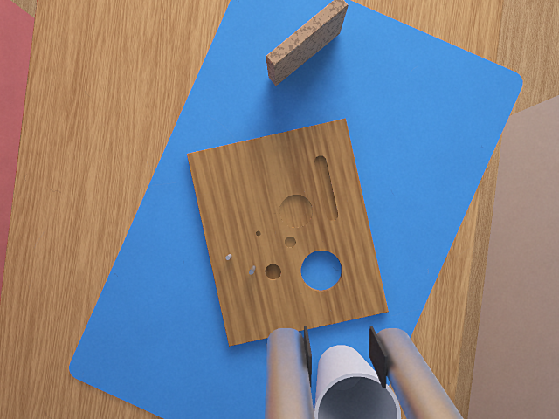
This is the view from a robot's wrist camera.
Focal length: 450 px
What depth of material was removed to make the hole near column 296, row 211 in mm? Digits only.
3
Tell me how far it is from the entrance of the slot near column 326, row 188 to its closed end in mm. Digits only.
4
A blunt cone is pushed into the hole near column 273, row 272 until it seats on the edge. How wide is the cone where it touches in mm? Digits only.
17
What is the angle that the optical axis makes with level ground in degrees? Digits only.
89
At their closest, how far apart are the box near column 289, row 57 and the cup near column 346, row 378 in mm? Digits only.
282
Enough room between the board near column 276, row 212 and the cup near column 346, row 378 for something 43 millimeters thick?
no
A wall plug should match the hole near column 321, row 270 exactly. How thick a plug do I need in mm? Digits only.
44
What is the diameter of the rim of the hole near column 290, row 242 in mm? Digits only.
12
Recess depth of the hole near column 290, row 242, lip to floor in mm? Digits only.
3
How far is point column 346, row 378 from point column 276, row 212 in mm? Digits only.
194
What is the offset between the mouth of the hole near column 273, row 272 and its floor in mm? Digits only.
7
